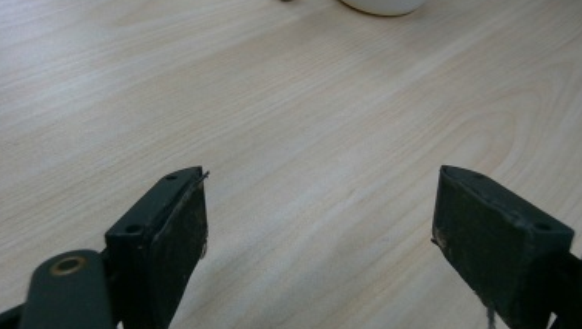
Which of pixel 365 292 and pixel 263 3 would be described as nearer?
pixel 365 292

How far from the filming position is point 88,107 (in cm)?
15.5

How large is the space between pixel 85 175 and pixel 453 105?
0.178 metres

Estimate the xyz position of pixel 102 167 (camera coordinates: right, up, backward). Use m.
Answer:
(-0.077, -0.001, -0.137)

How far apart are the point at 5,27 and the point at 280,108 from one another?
0.156 m

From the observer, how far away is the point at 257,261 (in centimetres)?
12.1

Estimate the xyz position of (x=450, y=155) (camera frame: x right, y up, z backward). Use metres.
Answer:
(0.076, 0.004, -0.158)

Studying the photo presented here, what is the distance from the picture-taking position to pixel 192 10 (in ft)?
0.673

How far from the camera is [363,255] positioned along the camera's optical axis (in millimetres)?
126

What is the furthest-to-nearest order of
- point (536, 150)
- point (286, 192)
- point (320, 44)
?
point (320, 44)
point (536, 150)
point (286, 192)

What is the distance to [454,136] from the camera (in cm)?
16.6

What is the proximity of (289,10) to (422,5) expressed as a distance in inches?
3.78

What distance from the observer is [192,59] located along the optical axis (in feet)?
0.588

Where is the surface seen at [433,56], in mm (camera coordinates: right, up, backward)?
(86, 65, -201)

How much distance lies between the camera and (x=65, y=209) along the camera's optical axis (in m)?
0.126

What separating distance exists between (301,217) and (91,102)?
11.1cm

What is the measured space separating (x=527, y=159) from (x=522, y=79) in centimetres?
6.4

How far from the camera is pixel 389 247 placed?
12.9 centimetres

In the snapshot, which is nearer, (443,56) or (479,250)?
(479,250)

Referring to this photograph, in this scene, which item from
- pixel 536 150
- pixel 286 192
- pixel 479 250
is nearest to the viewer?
pixel 479 250

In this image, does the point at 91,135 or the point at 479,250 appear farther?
the point at 91,135

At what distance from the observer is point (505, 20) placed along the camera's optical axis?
232 millimetres

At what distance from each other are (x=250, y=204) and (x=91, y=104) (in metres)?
0.091
